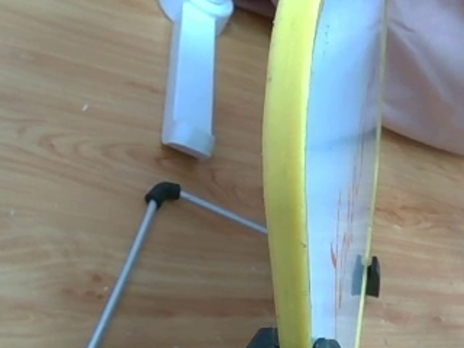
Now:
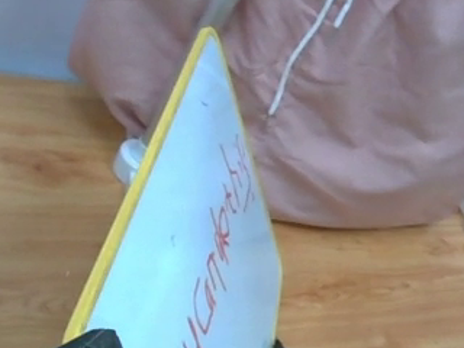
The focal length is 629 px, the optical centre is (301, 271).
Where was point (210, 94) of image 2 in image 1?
out of view
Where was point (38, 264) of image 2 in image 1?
[45, 85]
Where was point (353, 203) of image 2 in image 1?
[458, 107]
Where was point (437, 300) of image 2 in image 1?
out of view
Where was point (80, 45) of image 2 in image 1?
out of view
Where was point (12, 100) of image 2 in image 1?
out of view
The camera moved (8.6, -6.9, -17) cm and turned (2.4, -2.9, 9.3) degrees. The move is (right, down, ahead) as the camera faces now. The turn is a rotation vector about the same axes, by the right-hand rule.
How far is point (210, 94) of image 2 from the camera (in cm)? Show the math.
Match in image 1: out of view, so can't triangulate
Depth by eye ≈ 47.8 cm
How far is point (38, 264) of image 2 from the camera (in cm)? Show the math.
Match in image 1: (45, 85)
Lens distortion: small
With the camera's turn undone = (45, 85) rotated by (-2.4, 2.9, -9.3) degrees = (60, 156)
Disparity in y = 156 - 264 = -108 px
Pixels from centre = 156 - 271 = -115 px
Depth = (focal length * move down - pixels from centre * move ahead) / disparity = (629 * (-6.9) - (-115) * (-17)) / (-108) = (-4340.1 - 1955) / (-108) = -6295.1 / (-108) = 58.3 cm
